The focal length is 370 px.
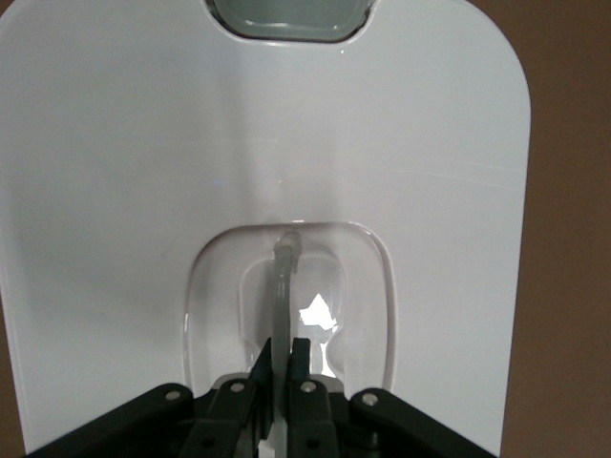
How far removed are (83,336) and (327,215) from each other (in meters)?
0.11

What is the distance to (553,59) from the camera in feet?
1.13

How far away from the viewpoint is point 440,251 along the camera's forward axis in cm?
17.4

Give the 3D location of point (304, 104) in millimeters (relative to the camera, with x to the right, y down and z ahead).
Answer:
(-2, -53, 152)

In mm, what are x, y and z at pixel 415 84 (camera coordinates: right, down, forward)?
(46, -64, 158)

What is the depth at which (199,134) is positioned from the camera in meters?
0.15

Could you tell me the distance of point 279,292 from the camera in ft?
0.48

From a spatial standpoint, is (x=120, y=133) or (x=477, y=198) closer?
(x=120, y=133)

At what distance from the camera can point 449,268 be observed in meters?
0.18

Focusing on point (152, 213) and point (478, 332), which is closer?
point (152, 213)

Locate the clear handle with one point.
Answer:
[284,276]

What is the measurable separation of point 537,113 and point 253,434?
378 mm

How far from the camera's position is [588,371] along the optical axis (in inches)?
15.80

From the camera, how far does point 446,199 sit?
17.0cm

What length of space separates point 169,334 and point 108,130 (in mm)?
87

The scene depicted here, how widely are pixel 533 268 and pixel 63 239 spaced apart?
0.40m

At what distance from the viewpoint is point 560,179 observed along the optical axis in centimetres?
36.4

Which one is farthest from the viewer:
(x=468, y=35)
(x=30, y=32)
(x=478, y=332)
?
(x=478, y=332)
